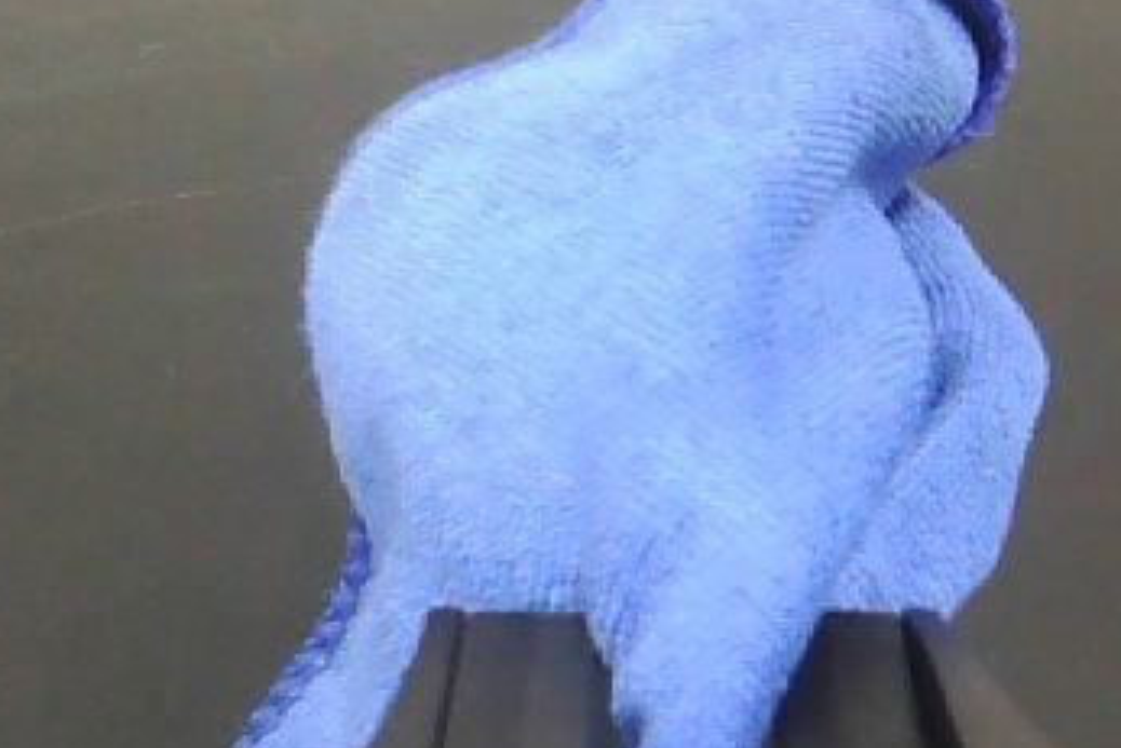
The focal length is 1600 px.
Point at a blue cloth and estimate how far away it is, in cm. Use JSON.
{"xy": [672, 377], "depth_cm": 12.3}
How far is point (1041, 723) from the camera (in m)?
0.343
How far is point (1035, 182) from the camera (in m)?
0.472
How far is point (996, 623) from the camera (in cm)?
36.2
